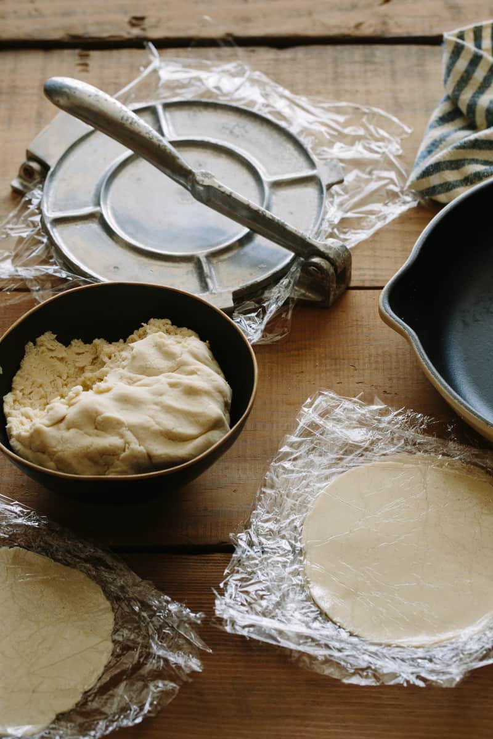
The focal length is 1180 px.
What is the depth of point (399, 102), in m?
0.911
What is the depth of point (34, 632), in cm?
64.1
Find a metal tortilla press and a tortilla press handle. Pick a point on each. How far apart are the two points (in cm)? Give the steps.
Metal tortilla press: at (163, 210), depth ≈ 82.4 cm
Tortilla press handle: at (204, 185), depth ≈ 76.9 cm
Offset across the image ≈ 3.2 cm
Depth offset = 82.4 - 76.9 = 5.5 cm
Total distance = sqrt(offset across the image^2 + depth offset^2) = sqrt(3.2^2 + 5.5^2) = 6.4 cm
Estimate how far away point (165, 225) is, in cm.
81.6
